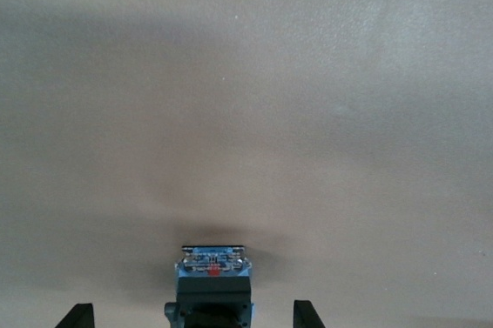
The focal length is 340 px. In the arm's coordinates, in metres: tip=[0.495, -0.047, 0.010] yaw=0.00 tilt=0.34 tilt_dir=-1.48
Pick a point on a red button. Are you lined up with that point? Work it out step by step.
Red button: at (212, 317)
Spot straight below the gripper: (196, 279)
Error right in the image ≈ 0.007 m
Error up in the image ≈ 0.019 m, after correcting for the viewing angle (in raw pixels, the point is below the landing spot)
Image right, in the arm's axes = (cos(yaw), sin(yaw)) = (cos(0.00), sin(0.00)) = (1.000, 0.000)
Image up, in the arm's axes = (-sin(yaw), cos(yaw)) = (0.000, 1.000)
Move = error right * image right + error up * image up = 0.007 * (1.000, 0.000) + 0.019 * (0.000, 1.000) = (0.007, 0.019) m
New position = tip + move = (0.495, -0.047) + (0.007, 0.019) = (0.502, -0.028) m
Length of the move = sqrt(0.007^2 + 0.019^2) = 0.02025 m
Lined up (within 0.02 m)? 0.02025 >= 0.02, so no
